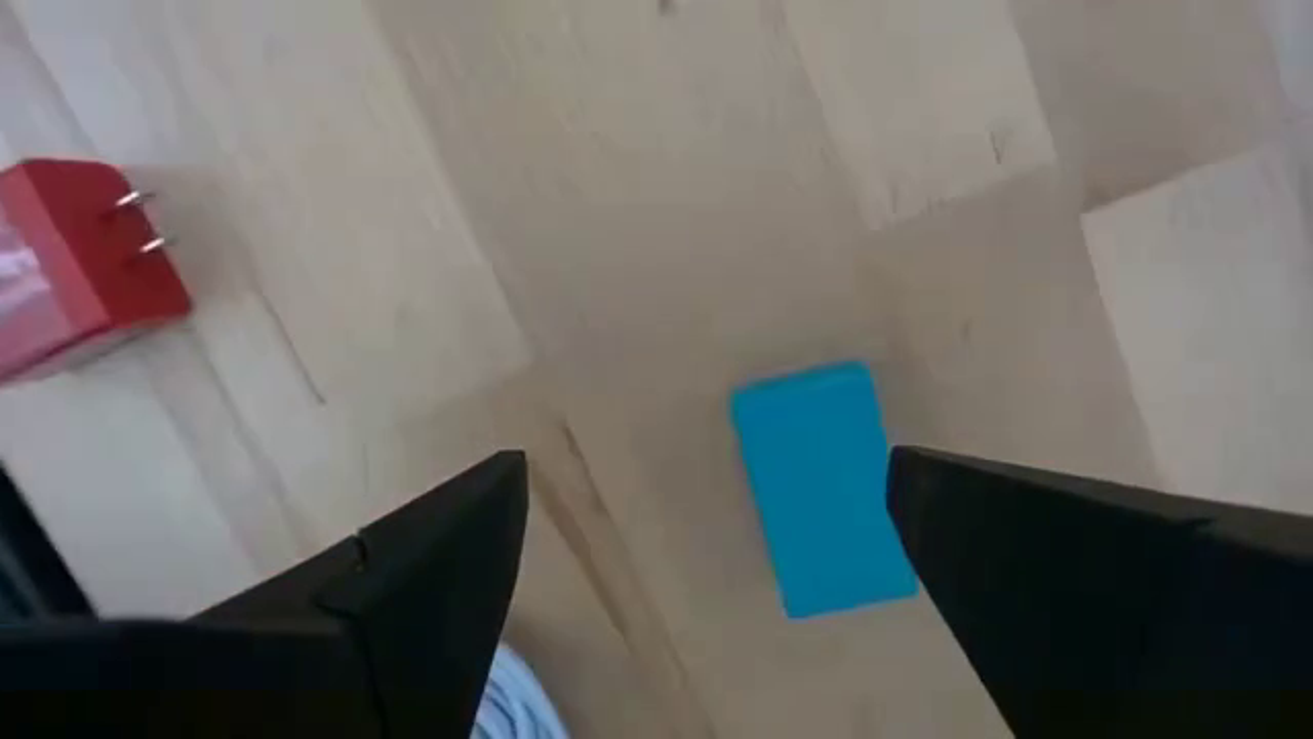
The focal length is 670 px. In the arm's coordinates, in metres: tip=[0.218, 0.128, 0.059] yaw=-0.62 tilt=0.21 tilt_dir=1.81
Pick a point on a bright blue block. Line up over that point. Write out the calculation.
Bright blue block: pixel (813, 442)
Where the gripper would land: (737, 384)
Gap right in the picture ≈ 0.020 m
Gap up in the picture ≈ -0.012 m
Picture right, in the arm's axes = (cos(yaw), sin(yaw)) = (cos(-0.62), sin(-0.62)) = (0.814, -0.581)
Picture up, in the arm's axes = (-sin(yaw), cos(yaw)) = (0.581, 0.814)
Move = gap right × picture right + gap up × picture up = 0.020 × (0.814, -0.581) + (-0.012) × (0.581, 0.814) = (0.009, -0.021) m
Target = tip + move = (0.218, 0.128) + (0.009, -0.021) = (0.227, 0.107) m
Distance to move = √(0.009² + (-0.021)²) = 0.023 m
Lined up before moving (within 0.02 m)? 0.023 ≥ 0.02, so no
